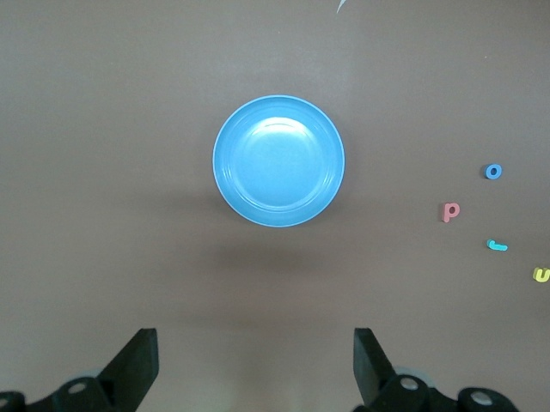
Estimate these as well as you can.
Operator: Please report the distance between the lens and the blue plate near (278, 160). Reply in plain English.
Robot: 517 millimetres.
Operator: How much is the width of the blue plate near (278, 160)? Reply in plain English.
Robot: I'd say 198 millimetres.
